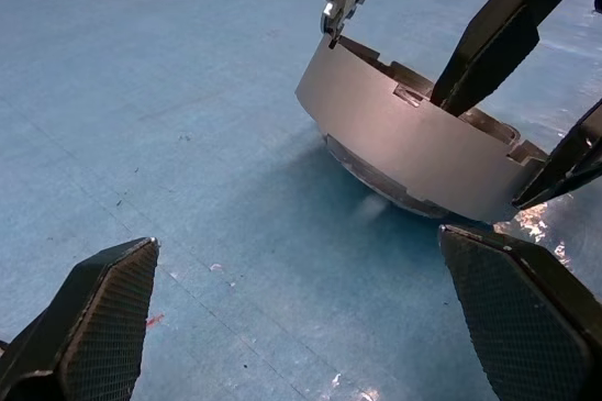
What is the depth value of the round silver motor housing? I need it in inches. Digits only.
5.0
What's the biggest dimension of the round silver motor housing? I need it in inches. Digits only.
3.2
